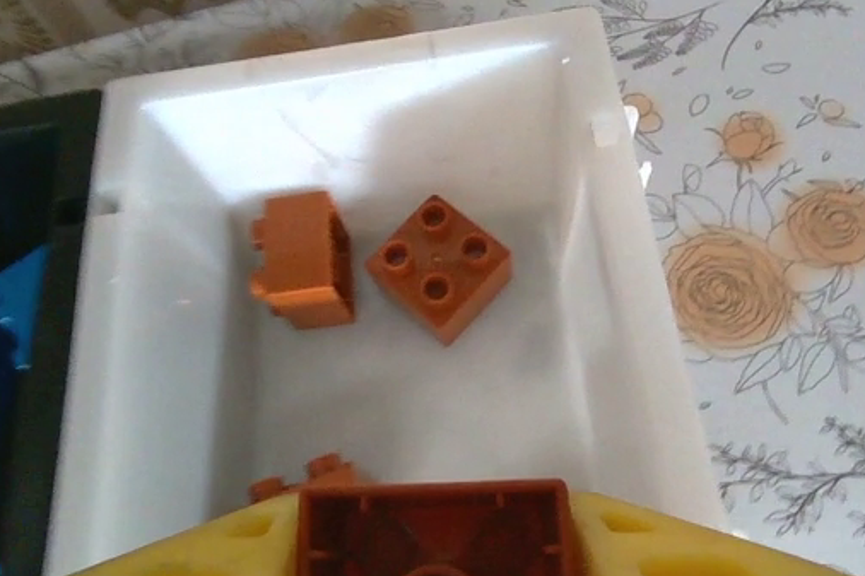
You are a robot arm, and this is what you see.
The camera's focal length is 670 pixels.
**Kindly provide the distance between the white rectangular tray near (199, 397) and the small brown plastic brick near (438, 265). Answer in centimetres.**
7.4 centimetres

